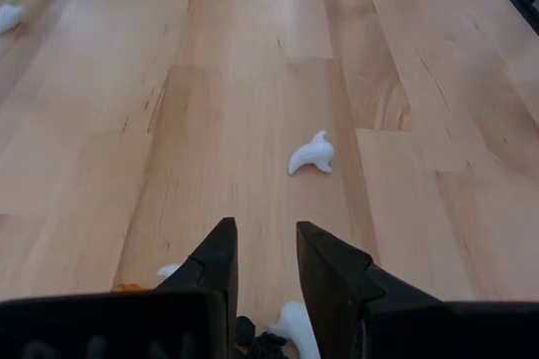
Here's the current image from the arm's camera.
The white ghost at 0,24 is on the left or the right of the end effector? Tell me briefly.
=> Going by the photo, left.
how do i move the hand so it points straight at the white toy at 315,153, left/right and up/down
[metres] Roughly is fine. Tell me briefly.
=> Jog 0.03 meters right and 0.00 meters up.
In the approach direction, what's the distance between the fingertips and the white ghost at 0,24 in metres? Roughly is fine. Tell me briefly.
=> Around 0.21 meters to go.
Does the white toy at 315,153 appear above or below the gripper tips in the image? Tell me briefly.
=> The white toy at 315,153 appears above the gripper tips in the image.
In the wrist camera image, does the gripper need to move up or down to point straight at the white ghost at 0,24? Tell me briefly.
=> Looks like up.
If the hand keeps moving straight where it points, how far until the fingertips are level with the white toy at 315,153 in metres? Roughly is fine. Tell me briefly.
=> Roughly 0.10 meters.
